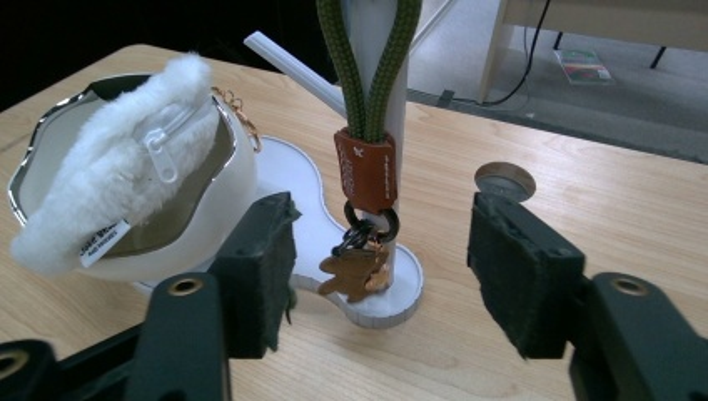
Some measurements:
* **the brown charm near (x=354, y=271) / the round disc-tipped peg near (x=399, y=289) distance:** 2.1 inches
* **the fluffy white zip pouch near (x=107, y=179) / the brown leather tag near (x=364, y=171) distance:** 4.2 inches
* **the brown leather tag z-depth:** 5.5 inches
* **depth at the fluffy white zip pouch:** 5.9 inches
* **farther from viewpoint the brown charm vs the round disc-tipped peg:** the round disc-tipped peg
